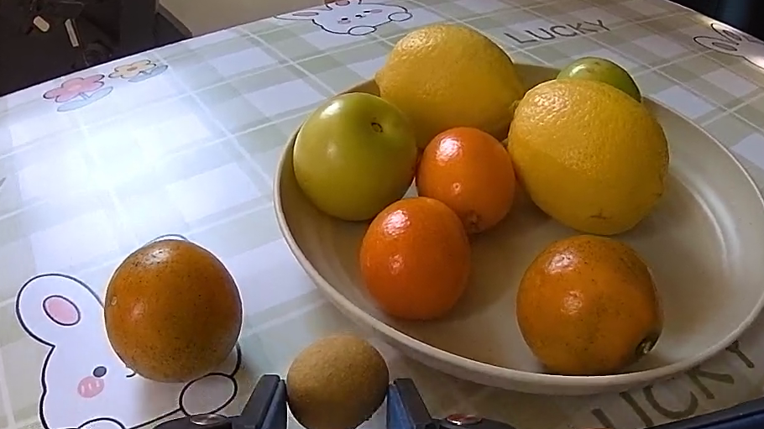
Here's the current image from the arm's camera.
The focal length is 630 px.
Which one's further back, the loose orange or the small brown fruit?
=> loose orange
is the loose orange over 3 cm wide
(Y/N)
=> Y
Compute the depth of the beige plate in camera coordinates. Answer in cm. No need to be exact.
=> 19
